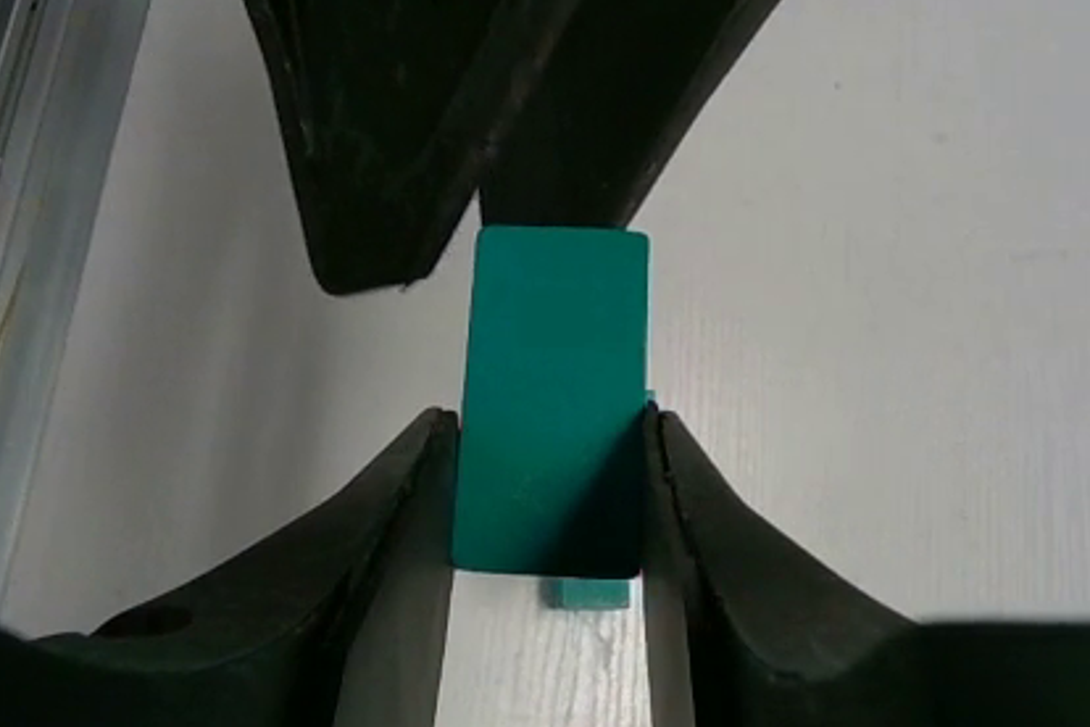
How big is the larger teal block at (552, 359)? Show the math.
Actual span ≈ 4.8 cm
Opposite edges: (545, 576), (557, 231)
Span in pixels = √((557 − 545)² + (576 − 231)²) = 345 px
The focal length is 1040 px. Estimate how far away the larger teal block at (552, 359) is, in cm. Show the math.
Depth = focal length × actual span / span in pixels = 1040 × 4.8 / 345 = 14.5 cm
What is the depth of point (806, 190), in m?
0.444
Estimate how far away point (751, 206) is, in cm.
43.8
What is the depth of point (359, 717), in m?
0.082
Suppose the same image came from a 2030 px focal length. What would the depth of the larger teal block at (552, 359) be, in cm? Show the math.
Depth = focal length × actual span / span in pixels = 2030 × 4.8 / 345 = 28.2 cm
